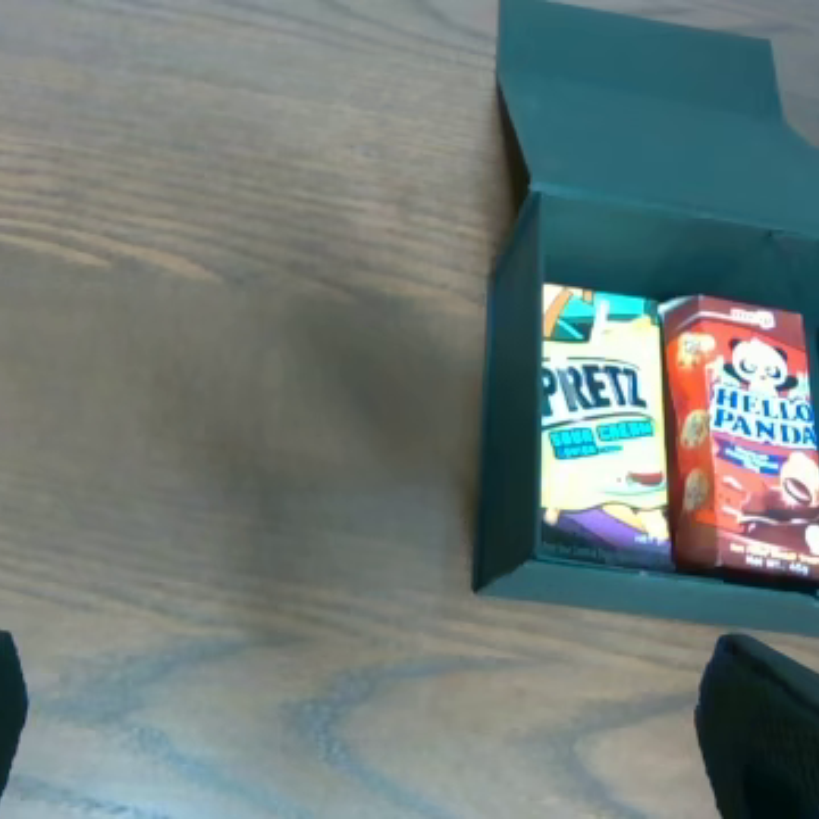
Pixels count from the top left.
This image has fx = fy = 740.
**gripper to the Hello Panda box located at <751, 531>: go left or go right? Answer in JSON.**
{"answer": "right"}

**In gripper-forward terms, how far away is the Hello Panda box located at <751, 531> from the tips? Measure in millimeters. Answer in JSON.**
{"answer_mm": 200}

